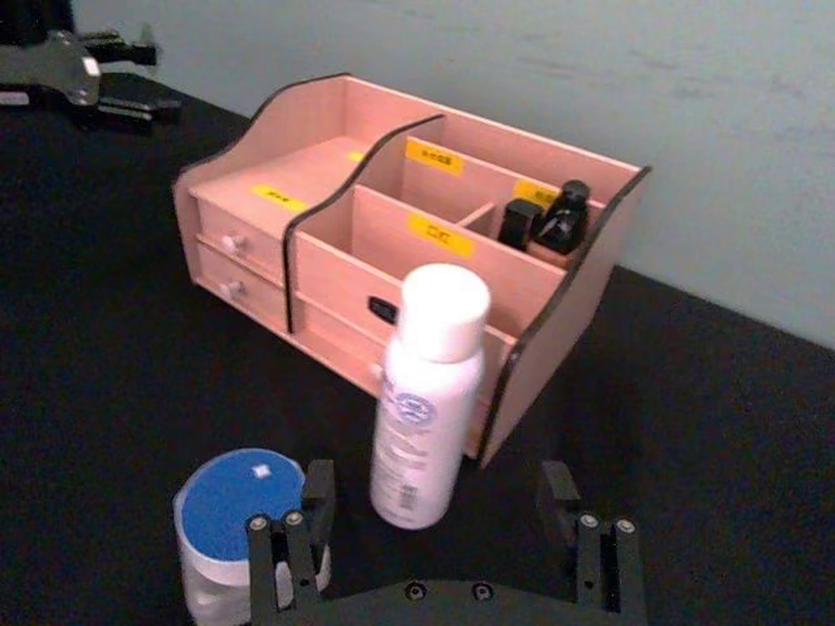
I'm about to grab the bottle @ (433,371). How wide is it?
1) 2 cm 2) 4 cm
2) 4 cm
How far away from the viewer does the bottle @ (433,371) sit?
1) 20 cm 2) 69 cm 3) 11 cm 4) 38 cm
1) 20 cm
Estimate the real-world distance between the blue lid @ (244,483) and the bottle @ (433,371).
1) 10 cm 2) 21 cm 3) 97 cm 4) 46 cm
1) 10 cm
